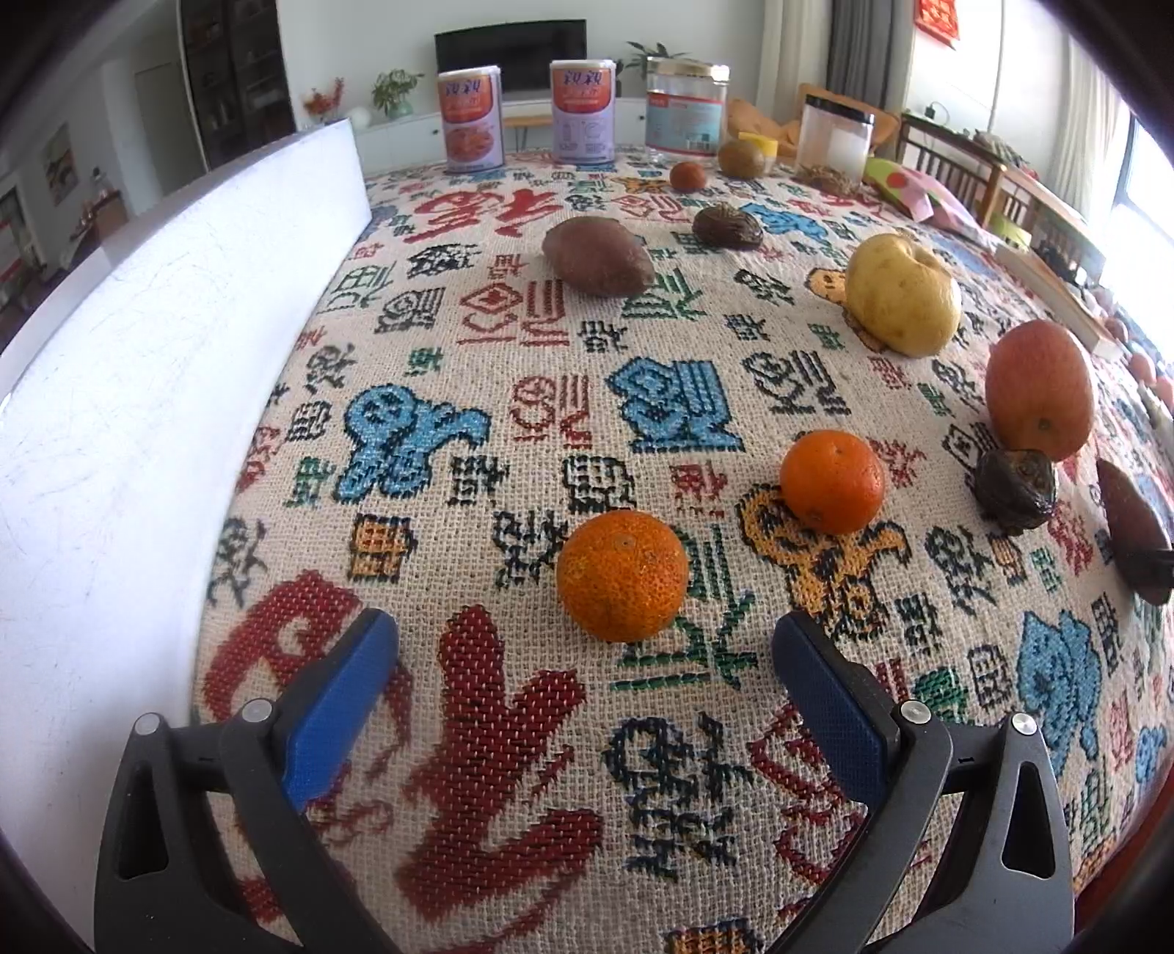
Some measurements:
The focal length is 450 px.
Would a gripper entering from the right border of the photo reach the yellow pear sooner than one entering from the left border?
yes
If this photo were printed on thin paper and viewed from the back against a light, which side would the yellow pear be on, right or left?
left
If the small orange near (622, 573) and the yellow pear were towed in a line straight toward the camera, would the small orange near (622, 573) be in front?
yes
